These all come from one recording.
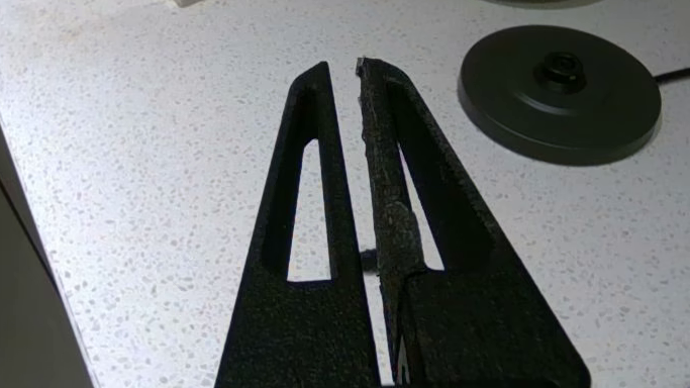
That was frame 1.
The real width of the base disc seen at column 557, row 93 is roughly 5.4 inches.
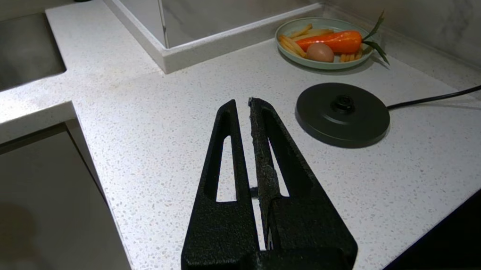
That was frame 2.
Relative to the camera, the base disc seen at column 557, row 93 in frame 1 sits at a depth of 17.9 inches.
